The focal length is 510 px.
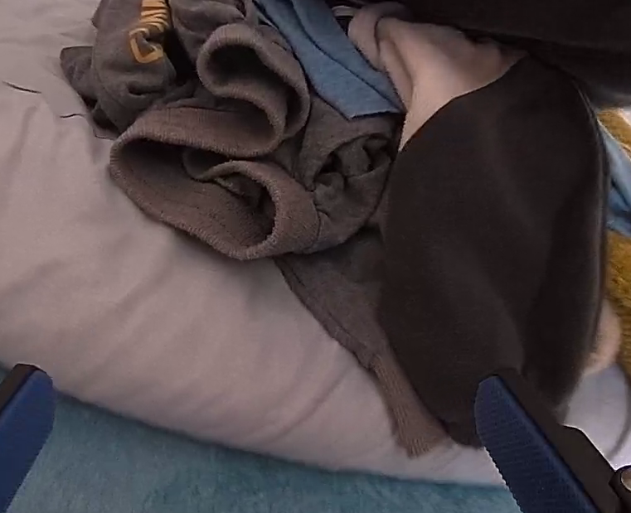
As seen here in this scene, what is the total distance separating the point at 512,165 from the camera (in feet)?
0.710

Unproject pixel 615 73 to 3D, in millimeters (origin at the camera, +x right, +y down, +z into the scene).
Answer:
(146, -83, 203)

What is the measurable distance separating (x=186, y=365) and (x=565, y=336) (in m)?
0.170

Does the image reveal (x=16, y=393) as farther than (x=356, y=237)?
No

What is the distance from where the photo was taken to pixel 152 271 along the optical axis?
214mm

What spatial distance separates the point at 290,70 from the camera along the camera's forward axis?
249 millimetres

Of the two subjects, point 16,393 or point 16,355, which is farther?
point 16,355

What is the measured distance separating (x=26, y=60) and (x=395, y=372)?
0.319m

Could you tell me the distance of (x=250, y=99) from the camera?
0.799ft

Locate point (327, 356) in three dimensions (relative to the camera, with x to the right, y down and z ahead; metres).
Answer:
(0.006, 0.045, 0.226)

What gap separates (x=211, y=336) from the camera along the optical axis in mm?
210

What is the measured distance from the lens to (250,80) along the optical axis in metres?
0.244

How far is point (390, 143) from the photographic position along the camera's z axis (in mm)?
258

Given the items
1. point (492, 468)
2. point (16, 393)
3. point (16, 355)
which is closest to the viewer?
point (16, 393)

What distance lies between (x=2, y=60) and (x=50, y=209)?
184 millimetres

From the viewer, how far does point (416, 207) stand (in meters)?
0.228

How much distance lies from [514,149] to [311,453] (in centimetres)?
16.3

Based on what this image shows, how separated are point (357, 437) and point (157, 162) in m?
0.162

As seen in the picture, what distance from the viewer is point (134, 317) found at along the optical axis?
19.9 centimetres

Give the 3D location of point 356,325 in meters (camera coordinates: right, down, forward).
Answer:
(0.019, 0.031, 0.233)

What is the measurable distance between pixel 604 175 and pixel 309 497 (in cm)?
20.8

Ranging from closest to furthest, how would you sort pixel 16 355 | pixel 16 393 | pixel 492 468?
1. pixel 16 393
2. pixel 16 355
3. pixel 492 468

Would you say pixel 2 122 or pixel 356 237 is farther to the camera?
pixel 356 237
